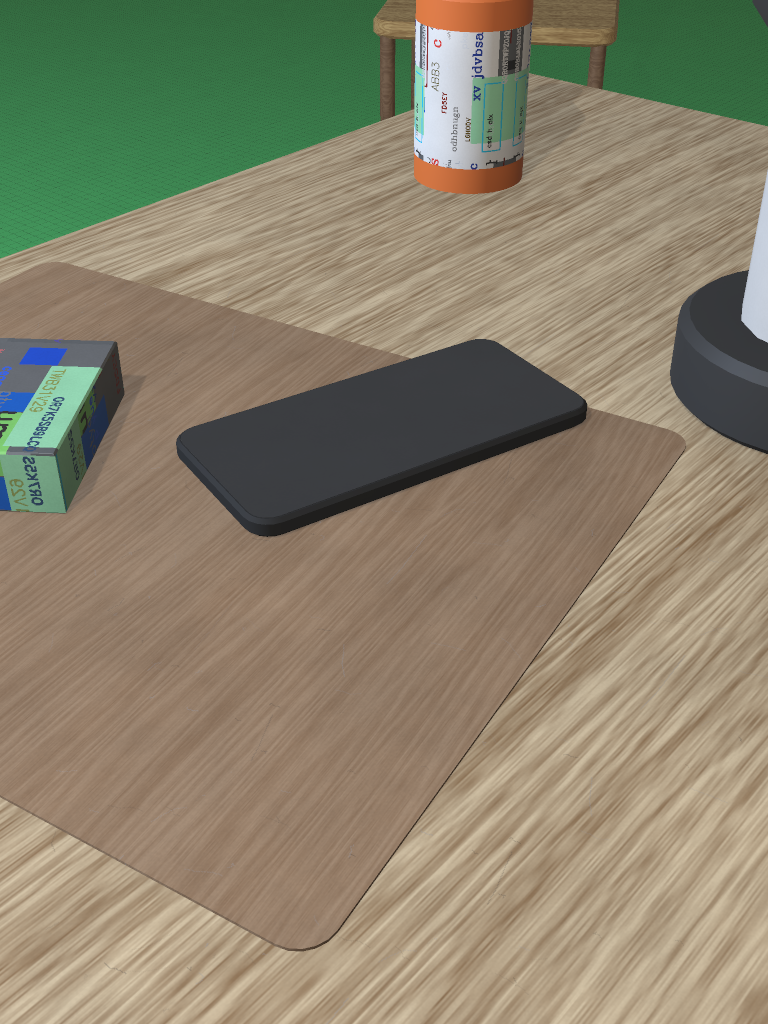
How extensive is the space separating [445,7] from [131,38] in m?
3.523

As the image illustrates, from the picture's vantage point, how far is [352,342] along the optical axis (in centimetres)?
55.8

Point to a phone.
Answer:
(375, 434)

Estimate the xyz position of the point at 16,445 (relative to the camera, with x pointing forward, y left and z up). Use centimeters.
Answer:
(43.5, 13.4, 2.4)

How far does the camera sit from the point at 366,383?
1.671 ft

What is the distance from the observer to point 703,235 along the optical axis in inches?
26.11

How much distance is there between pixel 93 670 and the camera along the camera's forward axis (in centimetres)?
37.7

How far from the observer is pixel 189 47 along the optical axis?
3.753 m

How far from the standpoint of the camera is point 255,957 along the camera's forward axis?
0.966 ft

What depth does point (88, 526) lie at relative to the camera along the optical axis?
1.442ft

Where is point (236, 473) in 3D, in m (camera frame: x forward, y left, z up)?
(0.453, 0.056, 0.015)

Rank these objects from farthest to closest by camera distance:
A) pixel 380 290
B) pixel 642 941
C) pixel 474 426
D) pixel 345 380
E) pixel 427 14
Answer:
pixel 427 14, pixel 380 290, pixel 345 380, pixel 474 426, pixel 642 941

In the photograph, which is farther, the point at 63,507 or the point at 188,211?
the point at 188,211

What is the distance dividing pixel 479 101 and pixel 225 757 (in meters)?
0.467

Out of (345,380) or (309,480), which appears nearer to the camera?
(309,480)

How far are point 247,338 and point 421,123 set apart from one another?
22.7 cm

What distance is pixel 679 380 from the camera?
19.92 inches

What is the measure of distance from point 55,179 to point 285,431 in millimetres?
2544
